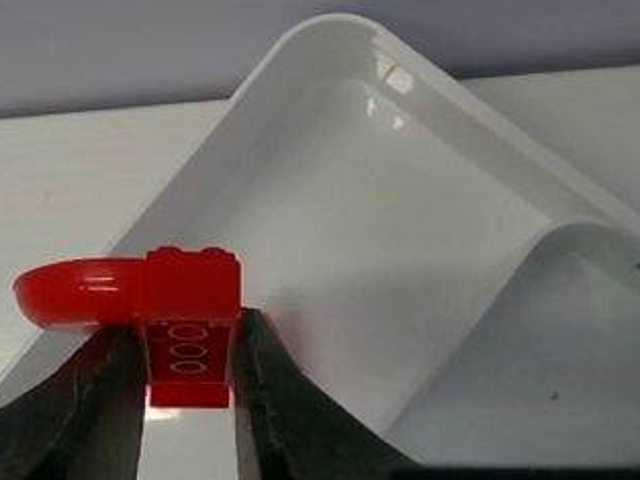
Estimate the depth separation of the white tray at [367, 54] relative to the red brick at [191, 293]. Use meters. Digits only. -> 0.093
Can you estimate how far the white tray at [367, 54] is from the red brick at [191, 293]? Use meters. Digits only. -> 0.113
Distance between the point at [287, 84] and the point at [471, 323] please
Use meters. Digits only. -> 0.083
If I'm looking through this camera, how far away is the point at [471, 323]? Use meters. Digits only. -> 0.227
